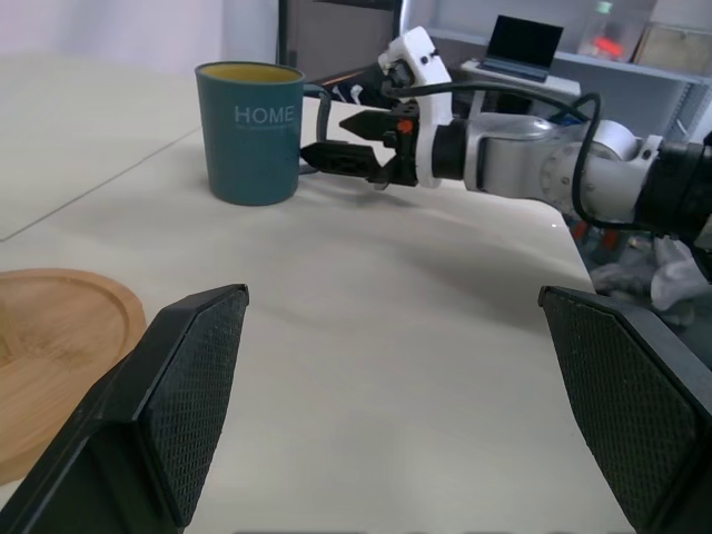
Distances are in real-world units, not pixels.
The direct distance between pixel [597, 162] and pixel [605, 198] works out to 2.4 cm.
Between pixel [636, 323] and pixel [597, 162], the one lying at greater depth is pixel [597, 162].
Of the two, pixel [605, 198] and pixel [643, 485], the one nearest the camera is pixel [643, 485].
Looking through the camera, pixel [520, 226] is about 38.7 cm away.
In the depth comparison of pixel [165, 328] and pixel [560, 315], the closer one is pixel [165, 328].
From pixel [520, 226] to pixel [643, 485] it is 34.2 cm.
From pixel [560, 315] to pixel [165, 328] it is 8.0 cm.
